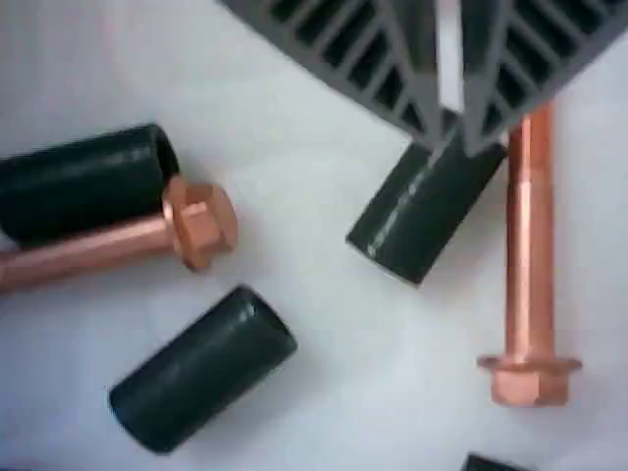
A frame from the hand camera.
Question: Give the depth of the black cylindrical sleeve near x=421, y=210 relative to the camera.
Options: 393 millimeters | 190 millimeters | 810 millimeters | 92 millimeters
Answer: 190 millimeters

Question: Calculate the distance from the surface at x=209, y=345 to the black cylindrical sleeve near x=421, y=210.
Options: 282 millimeters | 108 millimeters | 174 millimeters
Answer: 108 millimeters

Question: Please tell me the depth of the surface at x=414, y=273 as seen from the camera.
Options: 193 millimeters | 89 millimeters
Answer: 193 millimeters

Question: Give me the range from the camera to the surface at x=182, y=204.
Options: 95 millimeters | 195 millimeters
Answer: 195 millimeters

Question: The surface at x=89, y=287 is less than 95 millimeters from camera, true?
Options: No | Yes
Answer: No

Question: Checking: how far is the surface at x=182, y=204 from the surface at x=89, y=287?
Options: 48 millimeters | 69 millimeters
Answer: 69 millimeters

Question: Please tell me the depth of the surface at x=501, y=239 as seen from the camera.
Options: 220 millimeters | 475 millimeters
Answer: 220 millimeters

